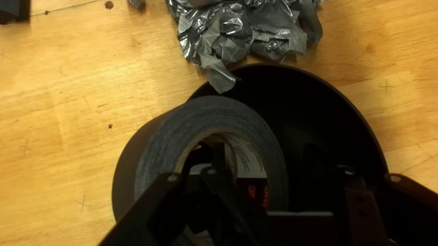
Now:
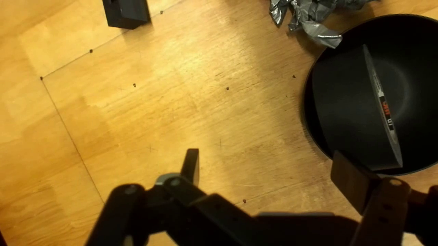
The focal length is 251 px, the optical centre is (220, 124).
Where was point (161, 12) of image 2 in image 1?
[46, 12]
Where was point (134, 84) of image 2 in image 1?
out of view
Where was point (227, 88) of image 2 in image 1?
[109, 125]
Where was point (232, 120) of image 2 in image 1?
[107, 170]
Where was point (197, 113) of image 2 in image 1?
[61, 153]
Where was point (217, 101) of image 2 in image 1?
[92, 140]
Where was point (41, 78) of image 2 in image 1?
out of view
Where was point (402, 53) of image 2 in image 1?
[326, 124]
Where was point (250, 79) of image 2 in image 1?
[142, 120]
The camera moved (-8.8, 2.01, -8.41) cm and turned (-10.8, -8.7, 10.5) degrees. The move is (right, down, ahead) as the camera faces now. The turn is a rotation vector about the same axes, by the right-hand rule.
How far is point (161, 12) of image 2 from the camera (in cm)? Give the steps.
In image 1: (46, 12)
Lens distortion: small
Without the rotation = (46, 12) rotated by (10.8, 8.7, -10.5) degrees = (64, -4)
Shift in x = 64 − 161 = -97 px
Pixels from centre = 64 − 220 = -156 px
Depth = (focal length × move right − pixels from centre × move ahead) ÷ shift = (251 × (-8.8) − (-156) × (-8.41)) ÷ (-97) = (-2208.8 − 1311.96) ÷ (-97) = -3520.76 ÷ (-97) = 36.3 cm
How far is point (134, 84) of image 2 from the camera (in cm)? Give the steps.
In image 1: out of view, so can't triangulate
Depth by eye ≈ 38.4 cm
